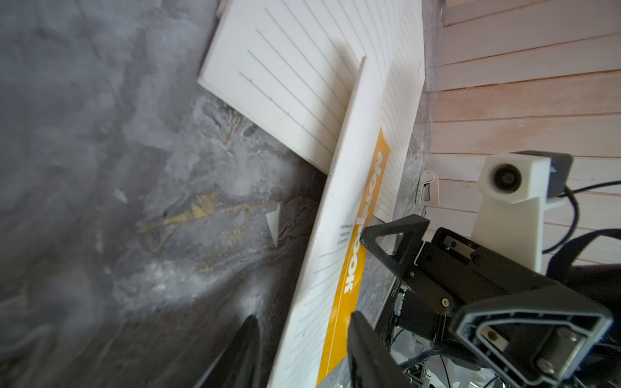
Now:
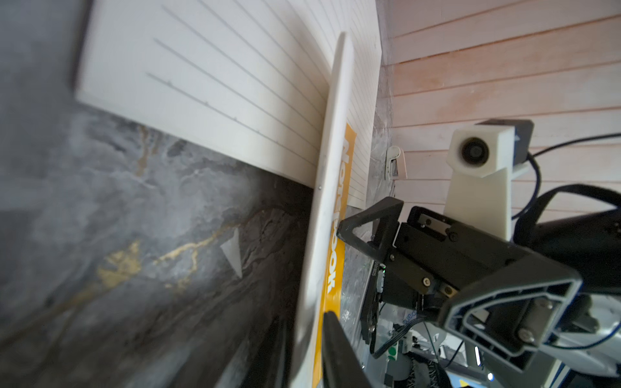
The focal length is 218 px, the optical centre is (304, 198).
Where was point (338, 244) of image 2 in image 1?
[360, 250]
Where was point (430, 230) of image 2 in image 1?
[455, 252]
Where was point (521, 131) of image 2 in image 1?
[558, 163]
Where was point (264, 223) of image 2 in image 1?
[300, 207]
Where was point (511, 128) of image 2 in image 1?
[547, 159]
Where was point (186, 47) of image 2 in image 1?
[268, 59]
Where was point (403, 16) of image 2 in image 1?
[451, 46]
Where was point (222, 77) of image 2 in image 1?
[287, 84]
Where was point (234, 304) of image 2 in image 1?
[268, 266]
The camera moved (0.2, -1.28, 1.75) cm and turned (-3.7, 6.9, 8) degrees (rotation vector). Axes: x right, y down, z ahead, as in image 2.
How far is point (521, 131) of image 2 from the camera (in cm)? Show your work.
In image 1: (558, 163)
Lens distortion: small
With the camera's turn undone = (558, 163) rotated by (3.7, -6.9, -8) degrees = (500, 123)
Shift in x = 500 - 521 = -21 px
Pixels from centre = 500 - 304 = 196 px
Depth = (focal length × move right - pixels from centre × move ahead) / shift = (218 × 0.2 - 196 × 1.75) / (-21) = (43.6 - 343) / (-21) = -299.4 / (-21) = 14.3 cm
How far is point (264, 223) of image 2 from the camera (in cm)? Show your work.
In image 1: (300, 207)
Lens distortion: small
With the camera's turn undone = (300, 207) rotated by (3.7, -6.9, -8) degrees = (274, 195)
Shift in y = 195 - 223 = -28 px
Pixels from centre = 195 - 198 = -3 px
Depth = (focal length × move down - pixels from centre × move ahead) / shift = (218 × (-1.28) - (-3) × 1.75) / (-28) = (-279.04 - (-5.25)) / (-28) = -273.79 / (-28) = 9.8 cm
